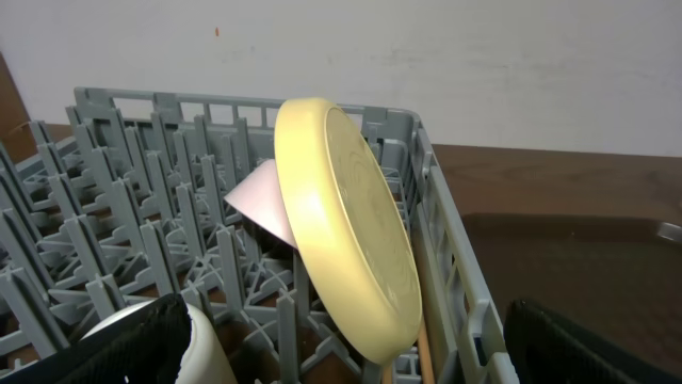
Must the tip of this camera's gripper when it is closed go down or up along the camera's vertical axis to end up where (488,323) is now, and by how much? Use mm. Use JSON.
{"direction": "down", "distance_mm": 36}

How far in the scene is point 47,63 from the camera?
1.826 ft

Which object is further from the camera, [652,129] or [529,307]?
[652,129]

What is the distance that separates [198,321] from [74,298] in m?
0.197

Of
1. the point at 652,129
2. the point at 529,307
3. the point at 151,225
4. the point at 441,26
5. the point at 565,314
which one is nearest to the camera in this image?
the point at 529,307

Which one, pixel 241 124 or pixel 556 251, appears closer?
pixel 556 251

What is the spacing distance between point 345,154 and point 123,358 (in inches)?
6.25

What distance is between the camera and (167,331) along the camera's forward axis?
87mm

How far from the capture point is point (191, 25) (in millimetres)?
527

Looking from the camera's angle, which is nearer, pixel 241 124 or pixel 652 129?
pixel 241 124

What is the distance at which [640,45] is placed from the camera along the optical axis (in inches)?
21.06

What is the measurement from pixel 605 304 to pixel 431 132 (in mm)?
372

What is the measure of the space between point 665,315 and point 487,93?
0.386 metres

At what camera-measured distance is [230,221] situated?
14.77 inches

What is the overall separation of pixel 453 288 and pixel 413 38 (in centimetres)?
42.9

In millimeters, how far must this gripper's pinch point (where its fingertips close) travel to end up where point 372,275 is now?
73

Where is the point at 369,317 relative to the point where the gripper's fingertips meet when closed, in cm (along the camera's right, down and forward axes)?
(1.3, 2.5, 6.8)

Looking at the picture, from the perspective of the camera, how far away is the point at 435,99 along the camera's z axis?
58.1cm

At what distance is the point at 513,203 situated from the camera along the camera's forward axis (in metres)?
0.466

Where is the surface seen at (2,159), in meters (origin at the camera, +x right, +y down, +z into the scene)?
(-0.338, -0.033, 0.340)

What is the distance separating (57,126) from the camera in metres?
0.599

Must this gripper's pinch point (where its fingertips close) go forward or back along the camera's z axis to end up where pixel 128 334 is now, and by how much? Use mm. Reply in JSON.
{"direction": "back", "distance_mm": 24}

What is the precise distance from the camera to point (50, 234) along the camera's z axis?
0.350m

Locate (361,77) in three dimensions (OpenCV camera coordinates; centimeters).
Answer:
(2.9, -18.8, 56.4)

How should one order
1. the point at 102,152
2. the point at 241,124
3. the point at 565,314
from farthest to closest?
the point at 241,124, the point at 102,152, the point at 565,314

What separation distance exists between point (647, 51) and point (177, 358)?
2.418 feet

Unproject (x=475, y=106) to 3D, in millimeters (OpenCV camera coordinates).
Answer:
(224, -147, 586)
